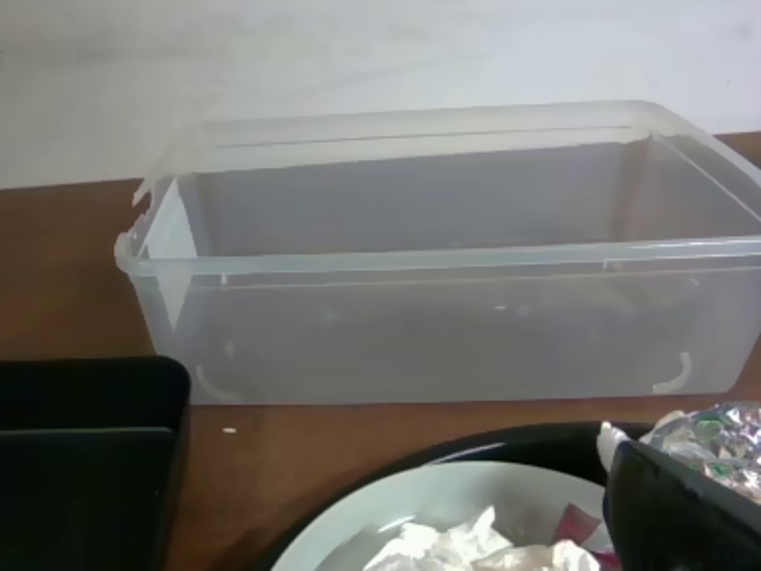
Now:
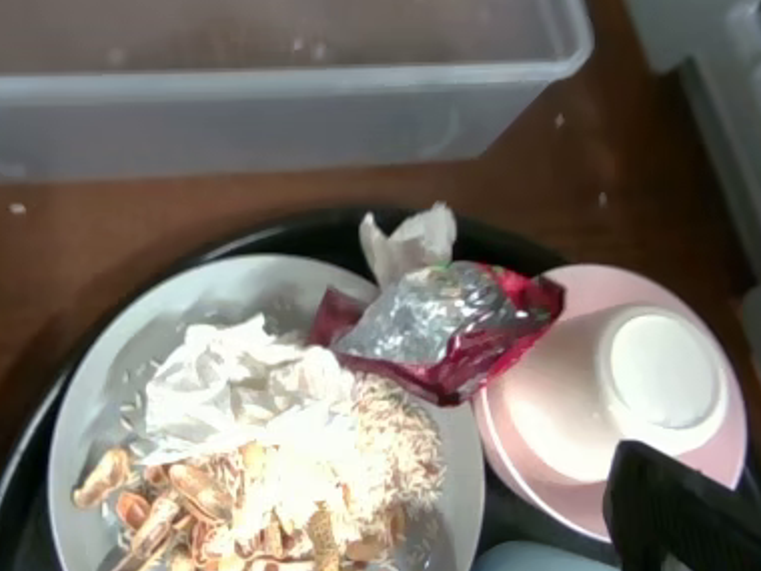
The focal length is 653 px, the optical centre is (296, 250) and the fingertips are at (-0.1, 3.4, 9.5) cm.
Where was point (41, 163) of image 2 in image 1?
[256, 390]
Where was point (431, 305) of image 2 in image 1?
[713, 444]
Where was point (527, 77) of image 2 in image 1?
out of view
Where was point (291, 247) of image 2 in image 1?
[517, 457]
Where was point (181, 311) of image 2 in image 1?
[392, 526]
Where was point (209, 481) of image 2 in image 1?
out of view
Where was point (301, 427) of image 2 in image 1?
out of view
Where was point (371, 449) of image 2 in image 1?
out of view
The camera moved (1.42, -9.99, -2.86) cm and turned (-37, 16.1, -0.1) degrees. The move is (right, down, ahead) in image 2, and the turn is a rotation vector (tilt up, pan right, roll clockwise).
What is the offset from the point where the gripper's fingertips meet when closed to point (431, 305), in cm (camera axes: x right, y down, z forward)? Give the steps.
Match in image 1: (713, 444)
Lens distortion: small
Without the rotation = (713, 444) rotated by (37, -16.1, 0.1) degrees = (491, 7)
Disparity in y = 7 - 305 = -298 px
Pixels from centre = 7 - 250 = -243 px
Depth = (focal length * move down - pixels from centre * move ahead) / disparity = (653 * (-9.99) - (-243) * (-2.86)) / (-298) = (-6523.47 - 694.98) / (-298) = -7218.45 / (-298) = 24.2 cm
Right of the camera = (x - centre x) * depth / focal length = (431 - 296) * 24.2 / 653 = 5.0 cm
Down from the camera = (y - centre y) * depth / focal length = (305 - 250) * 24.2 / 653 = 2.0 cm
From the fingertips = (right, down, depth) - fingertips = (5.0, 2.0, 24.2) - (-0.1, 3.4, 9.5) = (5.1, -1.4, 14.7) cm
Between the fingers? no
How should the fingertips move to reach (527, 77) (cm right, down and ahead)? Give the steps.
Match in image 1: out of view, so can't triangulate
Depth: about 28.2 cm
Right of the camera = (x - centre x) * depth / focal length = (527 - 296) * 28.2 / 653 = 10.0 cm
Down from the camera = (y - centre y) * depth / focal length = (77 - 250) * 28.2 / 653 = -7.5 cm
From the fingertips = (right, down, depth) - fingertips = (10.0, -7.5, 28.2) - (-0.1, 3.4, 9.5) = (10.1, -10.9, 18.7) cm
Between the fingers? no
